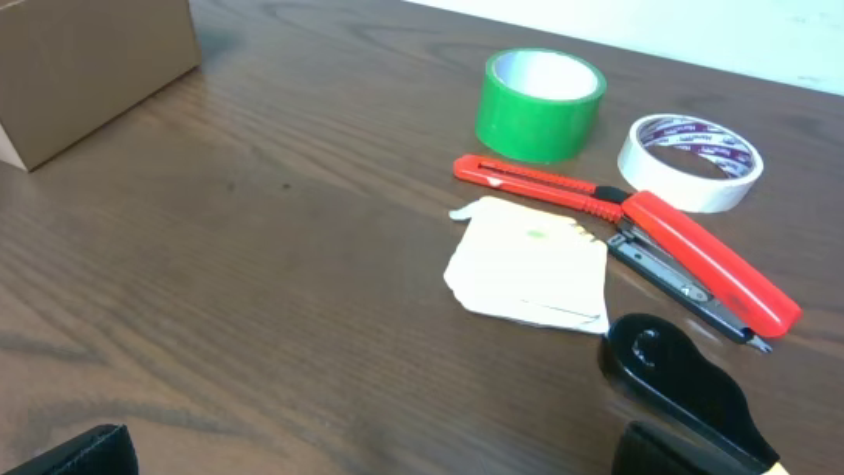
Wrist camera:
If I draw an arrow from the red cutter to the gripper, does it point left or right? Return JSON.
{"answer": "left"}
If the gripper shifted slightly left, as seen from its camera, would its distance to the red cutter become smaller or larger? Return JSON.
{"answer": "larger"}
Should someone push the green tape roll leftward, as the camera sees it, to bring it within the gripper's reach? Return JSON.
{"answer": "yes"}
